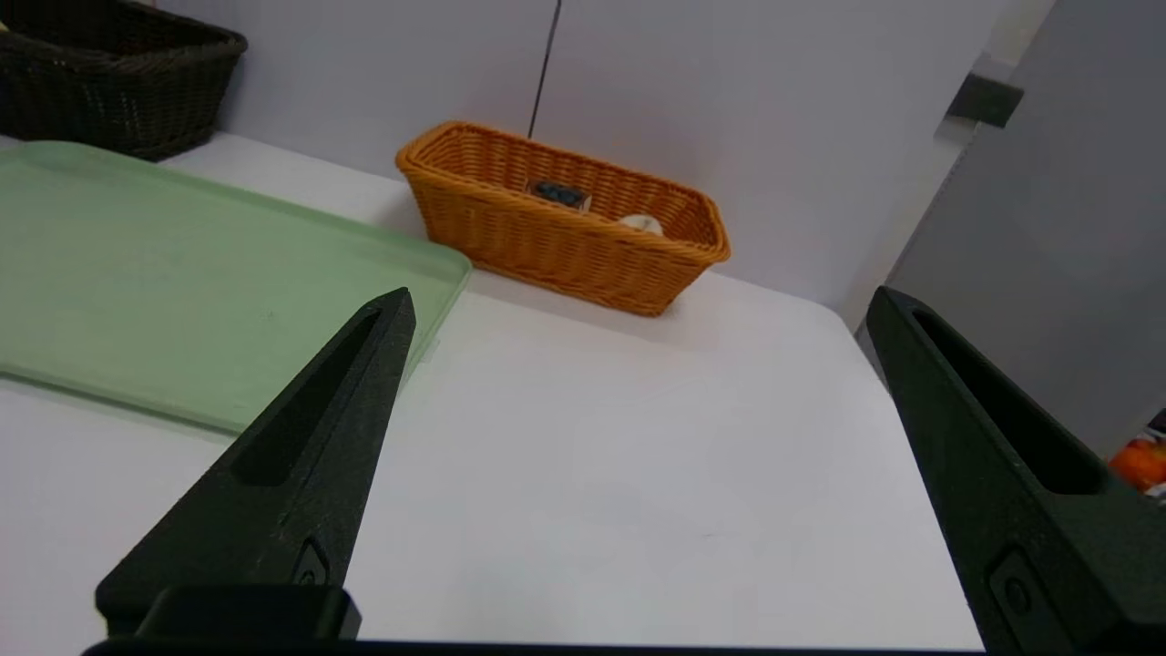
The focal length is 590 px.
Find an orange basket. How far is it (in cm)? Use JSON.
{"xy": [568, 251], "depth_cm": 50.3}
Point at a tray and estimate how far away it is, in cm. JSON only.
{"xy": [184, 283], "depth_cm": 39.5}
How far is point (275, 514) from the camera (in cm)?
6.8
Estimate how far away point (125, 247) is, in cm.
41.2
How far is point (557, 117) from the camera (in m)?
0.618
